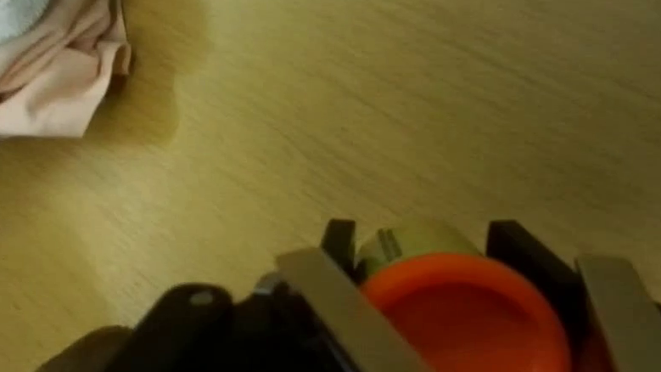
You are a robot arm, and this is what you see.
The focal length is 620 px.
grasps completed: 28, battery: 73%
How far into the scene is the orange lid seen at <468, 324>, counting from the camera? Roughly is fine.
13 centimetres.

Work out how far pixel <419, 81> is from the camera's viewpoint. Roughly is fine.
I'd estimate 24 centimetres.

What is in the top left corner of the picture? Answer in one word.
Cloth

distance from camera to pixel <120, 232>? Roughly is fine.
30 centimetres, roughly.

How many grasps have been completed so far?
28 grasps have been completed.

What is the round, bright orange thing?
It looks like the lid of a container.

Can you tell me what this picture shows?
A gripper is holding a container with an orange lid above a wood-grain surface, with some pale pink and whitish cloth off to one side.

Compute the depth of pixel <631, 34> in camera coordinates. Roughly is fine.
I'd say 21 centimetres.

